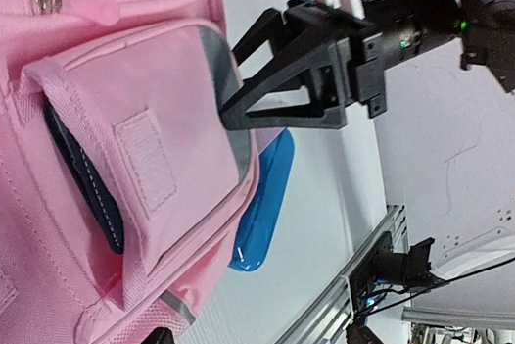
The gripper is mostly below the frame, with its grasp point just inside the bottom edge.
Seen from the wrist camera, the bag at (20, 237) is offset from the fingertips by 4 in left.
